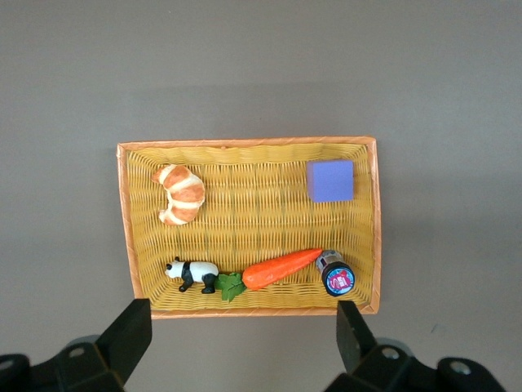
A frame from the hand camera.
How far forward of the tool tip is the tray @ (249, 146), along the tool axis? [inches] Still 13.0 in.
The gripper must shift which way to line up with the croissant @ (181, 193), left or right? Left, judging by the image.
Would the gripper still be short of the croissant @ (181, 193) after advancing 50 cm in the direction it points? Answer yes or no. no
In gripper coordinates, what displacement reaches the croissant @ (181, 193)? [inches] Shift 4.7 in to the left, 1.6 in up and 13.2 in forward.
